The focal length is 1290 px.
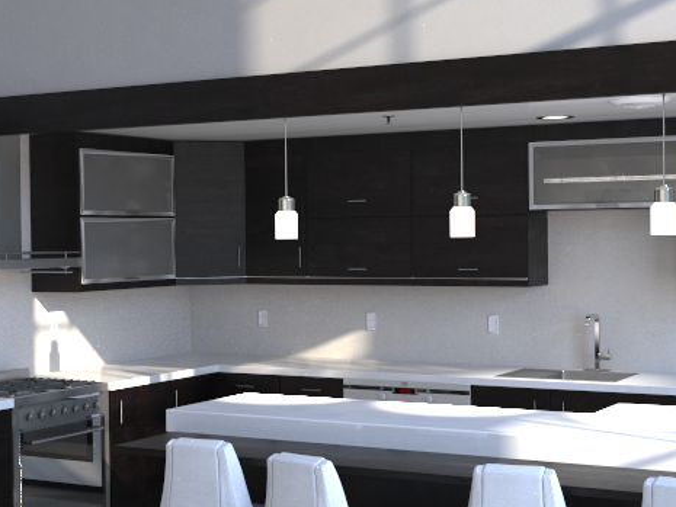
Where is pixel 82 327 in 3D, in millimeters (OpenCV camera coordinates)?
(-1558, 451, 7818)

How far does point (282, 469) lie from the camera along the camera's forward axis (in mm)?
4299

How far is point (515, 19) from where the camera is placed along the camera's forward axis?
204 inches

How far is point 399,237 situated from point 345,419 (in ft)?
9.10

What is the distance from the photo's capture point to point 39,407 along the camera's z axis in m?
6.51

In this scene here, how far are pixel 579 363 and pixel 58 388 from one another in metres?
2.96

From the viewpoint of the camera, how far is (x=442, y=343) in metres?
7.91

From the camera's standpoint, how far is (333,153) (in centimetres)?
787

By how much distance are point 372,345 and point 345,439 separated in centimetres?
321

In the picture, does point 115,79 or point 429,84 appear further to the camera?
point 115,79

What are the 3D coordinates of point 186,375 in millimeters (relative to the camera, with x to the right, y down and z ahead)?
(-896, 723, 7616)

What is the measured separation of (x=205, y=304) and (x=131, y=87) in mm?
2899

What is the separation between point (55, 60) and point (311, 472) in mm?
2999

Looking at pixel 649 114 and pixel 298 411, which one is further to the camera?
pixel 649 114

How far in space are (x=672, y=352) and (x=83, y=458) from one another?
3.29 meters

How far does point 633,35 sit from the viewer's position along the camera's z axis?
4.96 meters

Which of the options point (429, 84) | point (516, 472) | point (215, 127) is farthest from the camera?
point (215, 127)

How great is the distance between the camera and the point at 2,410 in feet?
20.6

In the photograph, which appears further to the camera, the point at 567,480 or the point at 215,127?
the point at 215,127

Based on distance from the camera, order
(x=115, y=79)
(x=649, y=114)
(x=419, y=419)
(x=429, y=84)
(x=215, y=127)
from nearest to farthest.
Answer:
(x=419, y=419)
(x=429, y=84)
(x=115, y=79)
(x=649, y=114)
(x=215, y=127)

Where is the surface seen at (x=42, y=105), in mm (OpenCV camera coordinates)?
(-1458, -732, 6349)

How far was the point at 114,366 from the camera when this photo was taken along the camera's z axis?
784cm

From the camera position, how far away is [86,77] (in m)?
6.25
